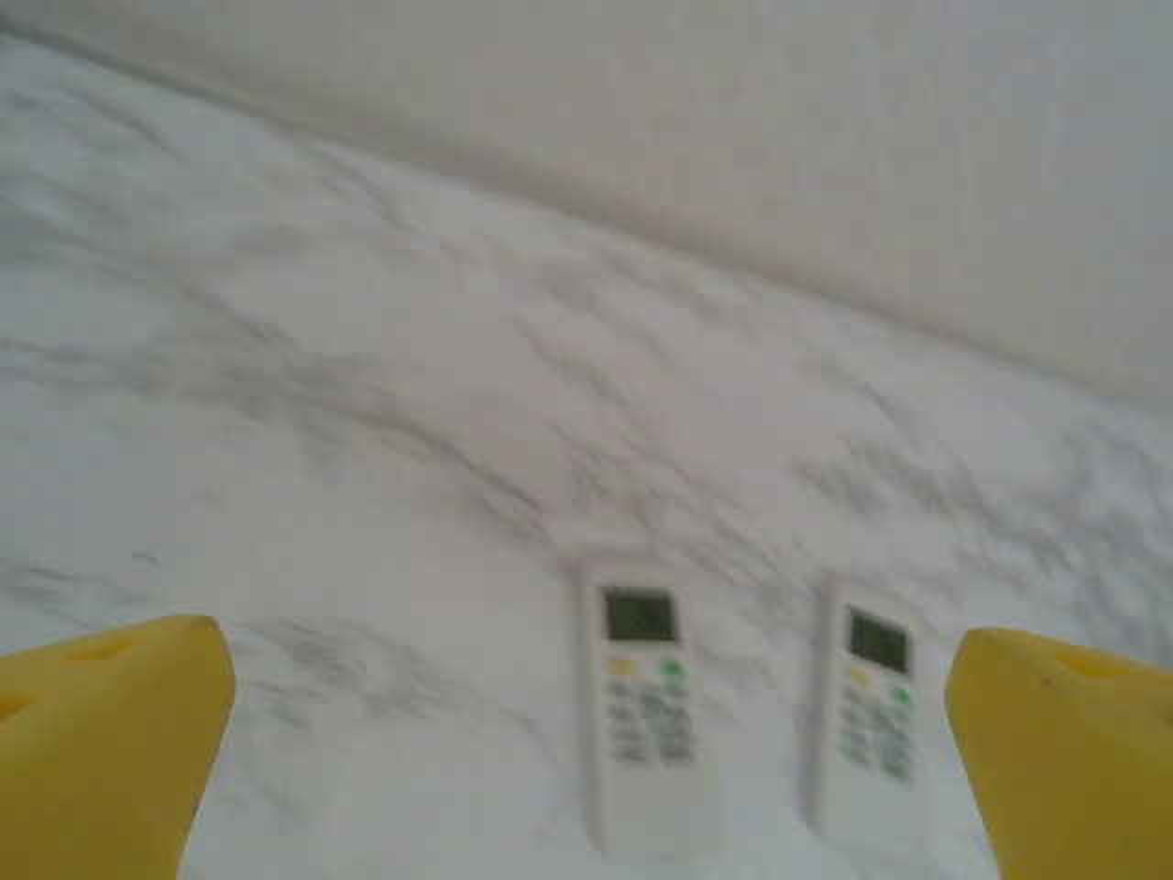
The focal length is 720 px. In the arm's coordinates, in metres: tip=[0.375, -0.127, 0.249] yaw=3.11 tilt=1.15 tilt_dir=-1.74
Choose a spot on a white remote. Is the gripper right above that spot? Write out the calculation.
White remote: at (653, 769)
Spot straight below the gripper: (409, 841)
Error right in the image ≈ 0.105 m
Error up in the image ≈ 0.034 m
Image right, in the arm's axes = (cos(yaw), sin(yaw)) = (cos(3.11), sin(3.11)) = (-1.000, 0.032)
Image up, in the arm's axes = (-sin(yaw), cos(yaw)) = (-0.032, -1.000)
Move = error right × image right + error up × image up = 0.105 × (-1.000, 0.032) + 0.034 × (-0.032, -1.000) = (-0.106, -0.031) m
Target = tip + move = (0.375, -0.127) + (-0.106, -0.031) = (0.269, -0.158) m
Length of the move = √((-0.106)² + (-0.031)²) = 0.110 m
Lined up (within 0.02 m)? 0.110 ≥ 0.02, so no
